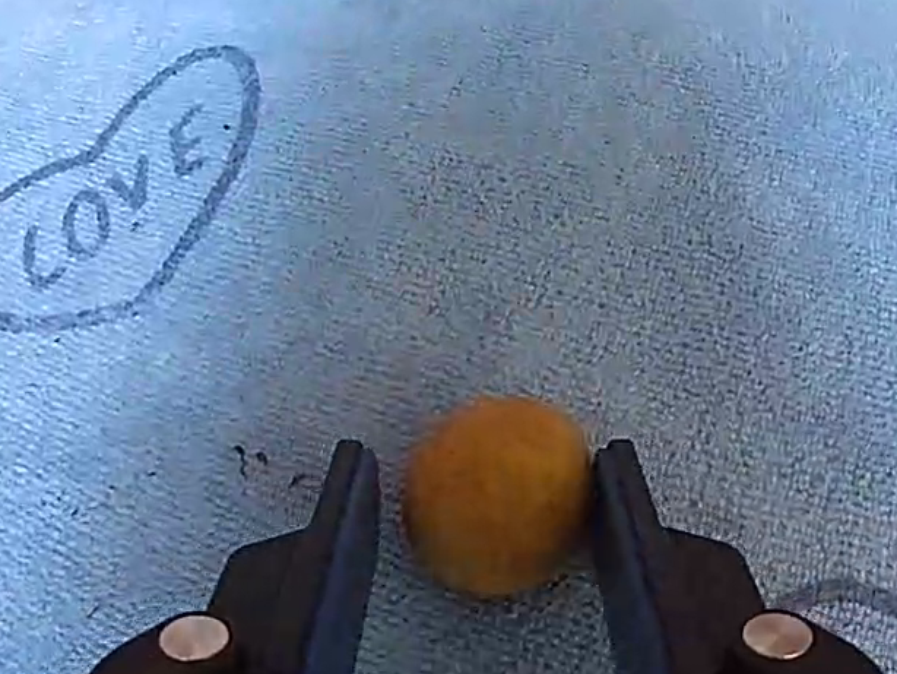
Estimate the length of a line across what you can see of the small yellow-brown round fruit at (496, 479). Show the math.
Physical span ≈ 2.7 cm
Edges: (496, 398), (496, 597)
Apparent span = 597 − 398 = 199 px
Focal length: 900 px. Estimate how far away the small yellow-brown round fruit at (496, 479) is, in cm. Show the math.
Distance from the camera = focal length × physical span / apparent span = 900 × 2.7 / 199 = 12.2 cm
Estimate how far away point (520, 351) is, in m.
0.146
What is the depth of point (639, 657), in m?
0.085
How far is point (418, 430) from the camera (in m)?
0.140
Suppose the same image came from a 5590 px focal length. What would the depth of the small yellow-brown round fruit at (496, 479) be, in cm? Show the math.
Distance from the camera = focal length × physical span / apparent span = 5590 × 2.7 / 199 = 75.8 cm
